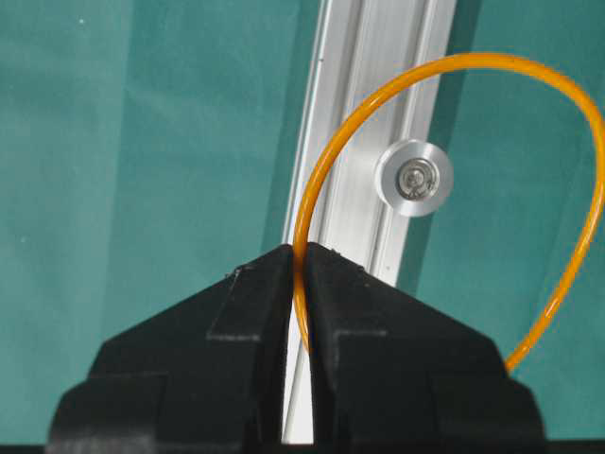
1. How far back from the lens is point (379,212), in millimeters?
Around 303 mm.
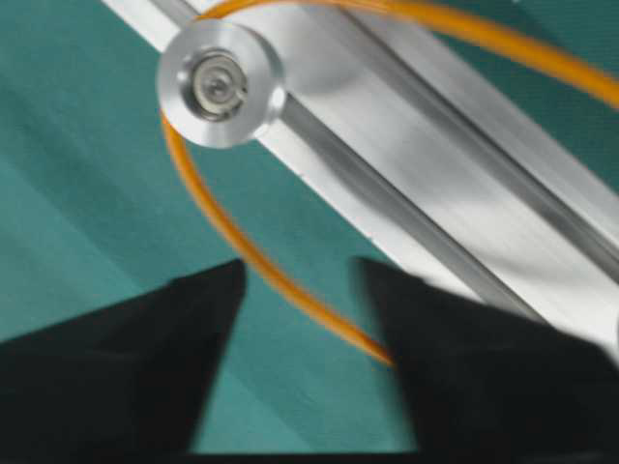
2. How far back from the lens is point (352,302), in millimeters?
Around 233 mm.
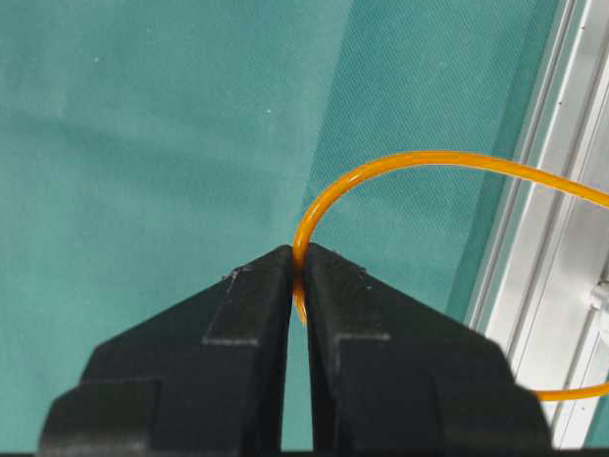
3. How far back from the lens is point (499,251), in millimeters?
Around 282 mm.
